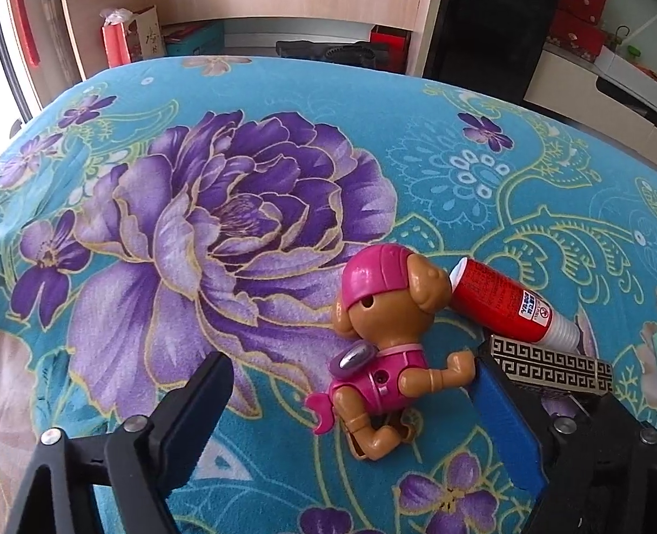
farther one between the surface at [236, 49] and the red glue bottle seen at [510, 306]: the surface at [236, 49]
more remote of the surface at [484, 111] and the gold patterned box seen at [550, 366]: the surface at [484, 111]
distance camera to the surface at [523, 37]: 0.755 m
